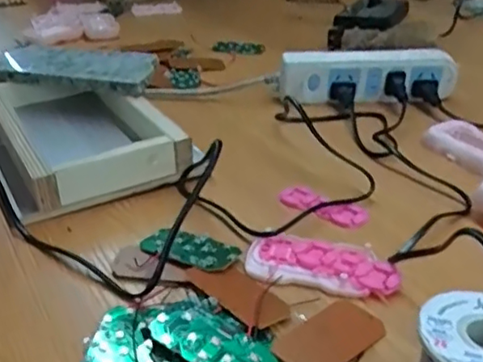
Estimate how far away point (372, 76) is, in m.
0.653
